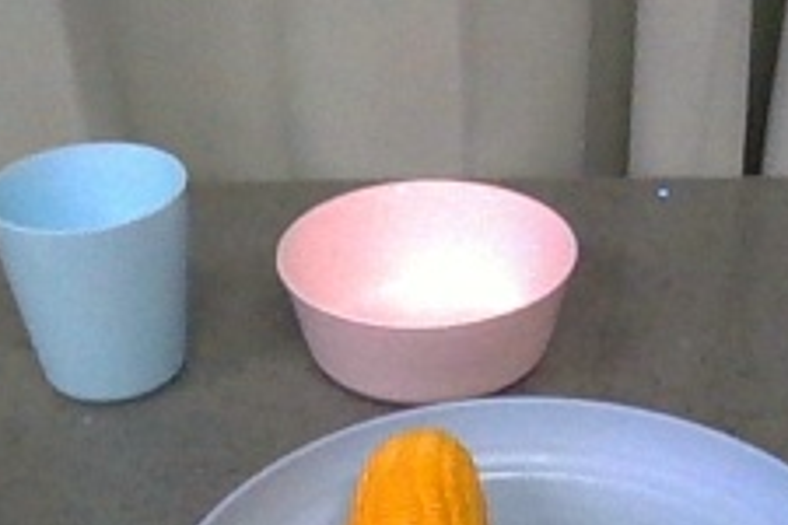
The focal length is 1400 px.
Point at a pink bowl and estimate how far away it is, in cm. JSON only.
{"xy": [425, 281], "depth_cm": 59.8}
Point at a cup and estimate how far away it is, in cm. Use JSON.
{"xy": [106, 323], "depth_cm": 51.8}
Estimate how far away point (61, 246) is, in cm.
49.3
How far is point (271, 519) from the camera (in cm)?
44.7
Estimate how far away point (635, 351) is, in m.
0.571
